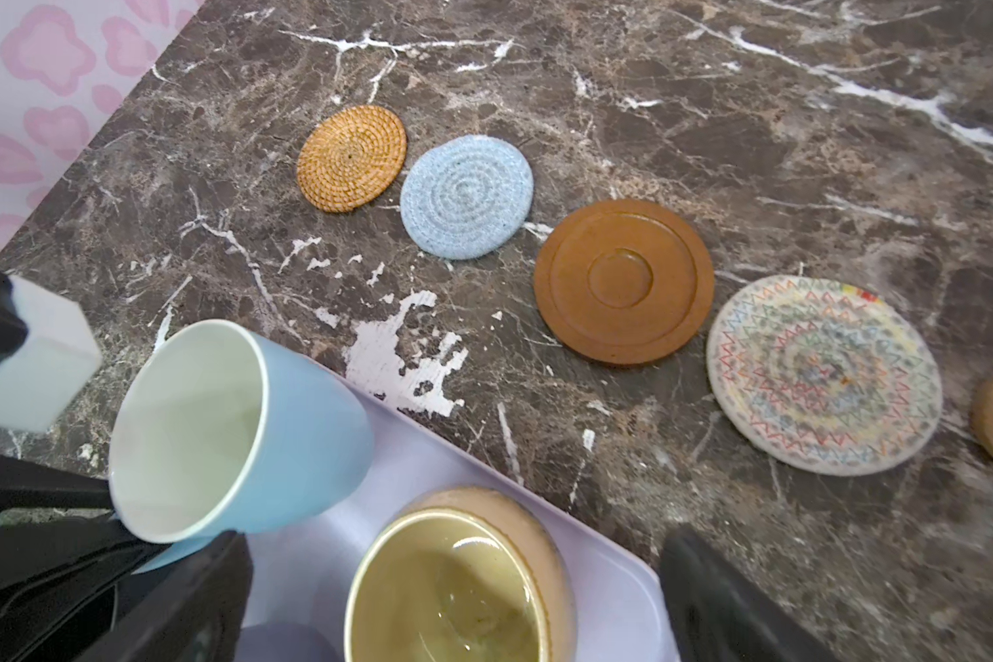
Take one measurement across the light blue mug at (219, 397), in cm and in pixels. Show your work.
Real size ≈ 9.0 cm
Edges: (195, 323), (264, 531)
Size in the image = √((264 - 195)² + (531 - 323)²) = 219 px
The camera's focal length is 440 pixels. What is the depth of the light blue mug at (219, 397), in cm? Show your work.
Depth = focal length · real size / size in the image = 440 · 9.0 / 219 = 18.1 cm
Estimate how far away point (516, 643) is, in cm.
21.5
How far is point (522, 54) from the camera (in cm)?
39.1
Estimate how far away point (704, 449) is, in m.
0.251
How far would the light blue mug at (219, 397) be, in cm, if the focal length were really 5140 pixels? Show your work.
Depth = focal length · real size / size in the image = 5140 · 9.0 / 219 = 211.2 cm
